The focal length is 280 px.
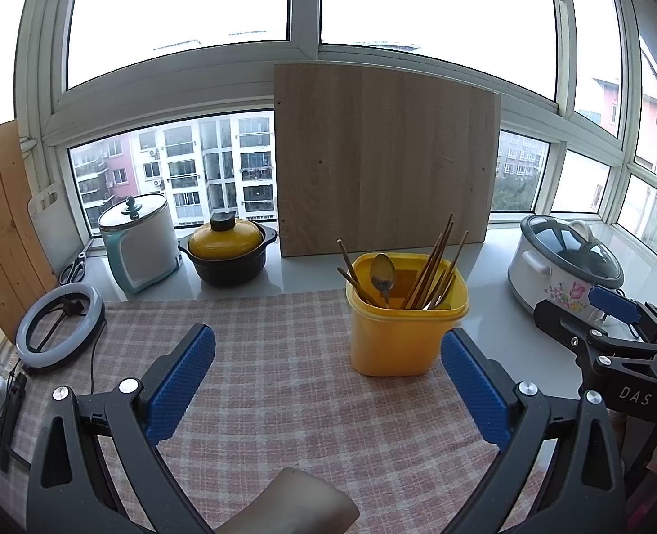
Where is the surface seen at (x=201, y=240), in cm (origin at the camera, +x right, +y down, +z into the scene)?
(-24.0, -4.9, 48.5)

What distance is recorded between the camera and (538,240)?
1.334 feet

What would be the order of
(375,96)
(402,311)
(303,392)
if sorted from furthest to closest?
(375,96)
(303,392)
(402,311)

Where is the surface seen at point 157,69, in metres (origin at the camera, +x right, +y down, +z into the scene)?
(-0.362, -0.410, 0.387)

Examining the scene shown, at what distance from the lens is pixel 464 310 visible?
284 millimetres

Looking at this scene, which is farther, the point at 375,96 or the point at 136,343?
the point at 375,96

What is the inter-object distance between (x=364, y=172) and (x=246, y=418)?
19.68 inches

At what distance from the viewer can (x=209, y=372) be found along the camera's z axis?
358 millimetres

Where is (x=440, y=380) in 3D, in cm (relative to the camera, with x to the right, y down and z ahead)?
(16.2, 16.7, 35.7)

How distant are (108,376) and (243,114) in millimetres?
601

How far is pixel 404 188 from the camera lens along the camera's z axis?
1.926 ft

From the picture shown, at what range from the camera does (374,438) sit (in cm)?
29.1

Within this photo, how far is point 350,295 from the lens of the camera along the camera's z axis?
12.08 inches

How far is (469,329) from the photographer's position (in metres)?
0.440

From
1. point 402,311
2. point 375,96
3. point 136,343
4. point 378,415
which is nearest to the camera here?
point 402,311

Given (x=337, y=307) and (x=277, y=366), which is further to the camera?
(x=337, y=307)

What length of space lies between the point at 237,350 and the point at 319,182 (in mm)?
360

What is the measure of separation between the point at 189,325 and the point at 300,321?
0.193m

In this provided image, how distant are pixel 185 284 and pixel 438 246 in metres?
0.477

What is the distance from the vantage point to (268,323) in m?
0.448

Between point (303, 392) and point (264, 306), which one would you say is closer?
point (303, 392)

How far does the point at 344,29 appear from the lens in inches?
18.37

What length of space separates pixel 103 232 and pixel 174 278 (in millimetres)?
188
